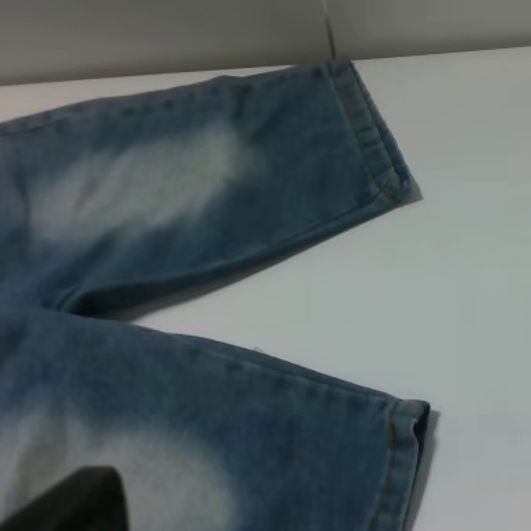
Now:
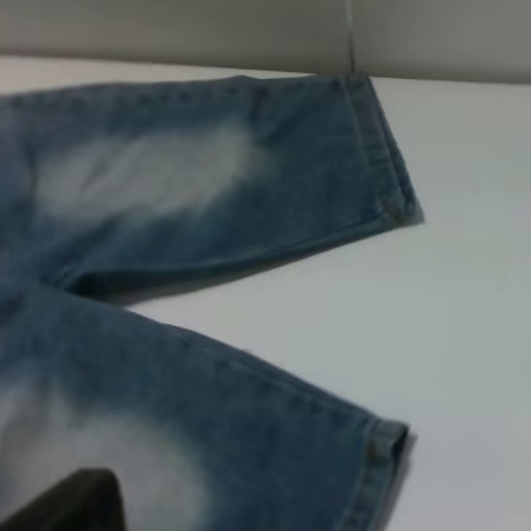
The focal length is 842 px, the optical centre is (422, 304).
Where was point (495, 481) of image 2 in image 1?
[525, 449]
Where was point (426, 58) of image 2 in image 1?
[405, 34]
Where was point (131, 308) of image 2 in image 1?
[135, 322]
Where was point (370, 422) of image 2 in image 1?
[389, 404]
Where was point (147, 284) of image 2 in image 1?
[150, 296]
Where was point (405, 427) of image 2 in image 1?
[426, 405]
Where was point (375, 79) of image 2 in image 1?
[357, 62]
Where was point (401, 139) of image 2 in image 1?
[389, 118]
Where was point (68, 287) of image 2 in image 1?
[70, 309]
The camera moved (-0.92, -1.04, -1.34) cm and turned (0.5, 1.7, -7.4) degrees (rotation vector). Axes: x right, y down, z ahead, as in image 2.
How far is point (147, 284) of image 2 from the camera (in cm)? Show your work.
In image 1: (150, 296)
Lens distortion: small
Corrected for the turn = (150, 296) rotated by (-0.5, -1.7, 7.4) degrees = (125, 266)
Shift in x = 125 - 147 = -22 px
Pixels from centre = 125 - 422 = -297 px
Depth = (focal length * move right - pixels from centre * move ahead) / shift = (842 * (-0.92) - (-297) * (-1.34)) / (-22) = (-774.64 - 397.98) / (-22) = -1172.62 / (-22) = 53.3 cm
